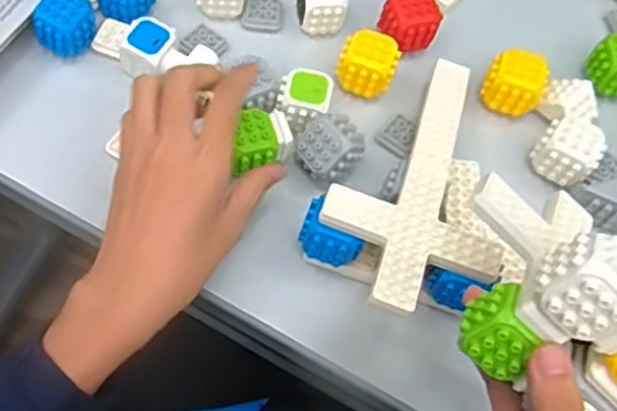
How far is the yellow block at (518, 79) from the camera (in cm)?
46.5
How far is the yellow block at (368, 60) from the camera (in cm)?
46.9
